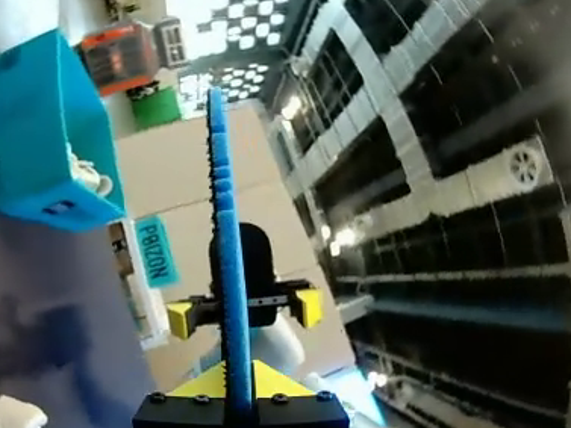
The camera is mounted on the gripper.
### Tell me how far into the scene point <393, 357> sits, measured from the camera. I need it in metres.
around 6.745 metres

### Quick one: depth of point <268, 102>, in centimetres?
around 870.3 centimetres

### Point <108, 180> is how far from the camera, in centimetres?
around 62.3 centimetres

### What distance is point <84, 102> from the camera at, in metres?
around 0.614 metres

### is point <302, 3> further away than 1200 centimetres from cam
no

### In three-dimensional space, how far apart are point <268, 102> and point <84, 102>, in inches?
around 338.4 inches

